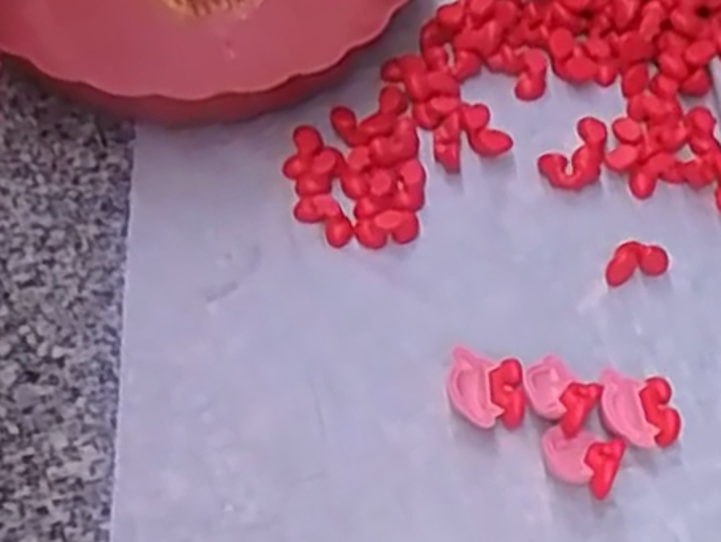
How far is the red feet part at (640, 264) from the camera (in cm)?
48.5
